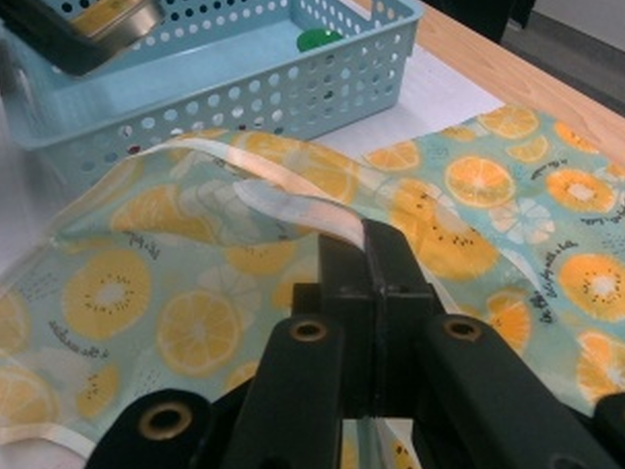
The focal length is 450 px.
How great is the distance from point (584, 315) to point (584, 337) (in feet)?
0.05

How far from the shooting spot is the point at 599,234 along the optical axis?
289mm

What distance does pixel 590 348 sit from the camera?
0.25 metres

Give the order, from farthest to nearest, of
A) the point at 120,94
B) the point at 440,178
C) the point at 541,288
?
the point at 120,94
the point at 440,178
the point at 541,288

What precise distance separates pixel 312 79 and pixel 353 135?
66 mm

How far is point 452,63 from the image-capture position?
46.6cm

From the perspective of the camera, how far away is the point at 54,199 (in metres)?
0.34

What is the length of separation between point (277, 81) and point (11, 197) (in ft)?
0.73

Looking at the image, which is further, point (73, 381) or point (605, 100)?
point (605, 100)

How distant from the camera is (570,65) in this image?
1.53 meters

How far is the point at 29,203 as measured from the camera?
0.34m

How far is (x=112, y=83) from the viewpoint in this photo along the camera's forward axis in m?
0.43

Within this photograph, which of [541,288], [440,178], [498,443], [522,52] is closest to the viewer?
[498,443]

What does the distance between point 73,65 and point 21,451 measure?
19.6cm

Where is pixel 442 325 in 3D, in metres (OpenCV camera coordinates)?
(0.021, 0.015, 0.074)

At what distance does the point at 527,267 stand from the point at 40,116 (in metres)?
0.35

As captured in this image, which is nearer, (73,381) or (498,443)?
(498,443)

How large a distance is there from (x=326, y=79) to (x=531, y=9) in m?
1.72

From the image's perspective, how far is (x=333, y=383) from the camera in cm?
6.1

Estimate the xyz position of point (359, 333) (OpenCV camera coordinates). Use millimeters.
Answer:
(9, 18, 82)

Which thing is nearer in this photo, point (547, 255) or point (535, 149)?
point (547, 255)

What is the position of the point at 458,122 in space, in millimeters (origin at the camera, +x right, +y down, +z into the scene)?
(123, -94, 375)

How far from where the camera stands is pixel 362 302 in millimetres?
82
